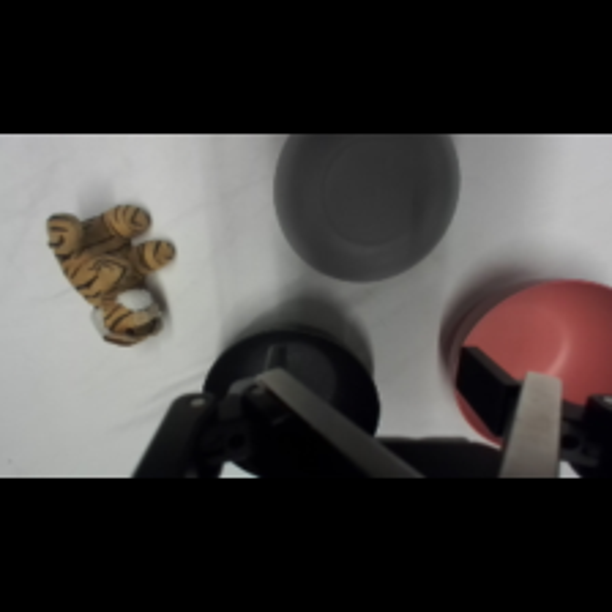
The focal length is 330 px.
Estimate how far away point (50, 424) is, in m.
0.416
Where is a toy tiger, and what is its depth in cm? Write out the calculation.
Position in the image: (113, 271)
Edge pixels: (93, 216), (161, 329)
Apparent size = √((161 − 93)² + (329 − 216)²) = 132 px
Physical size ≈ 12.5 cm
Depth = focal length × physical size / apparent size = 330 × 12.5 / 132 = 31.2 cm
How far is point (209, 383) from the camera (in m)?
0.333
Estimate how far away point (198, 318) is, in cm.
36.7
